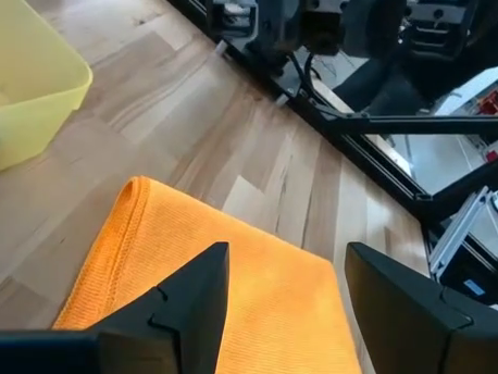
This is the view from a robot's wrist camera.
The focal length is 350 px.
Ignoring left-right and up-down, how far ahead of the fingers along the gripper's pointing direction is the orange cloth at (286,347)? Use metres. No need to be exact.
Approx. 0.12 meters.
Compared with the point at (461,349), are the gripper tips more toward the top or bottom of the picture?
The gripper tips are closer to the top edge than the point at (461,349).
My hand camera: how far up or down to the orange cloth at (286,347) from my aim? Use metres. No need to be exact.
Looks like 0.14 meters down.
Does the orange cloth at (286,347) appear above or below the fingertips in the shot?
The orange cloth at (286,347) appears below the fingertips in the shot.
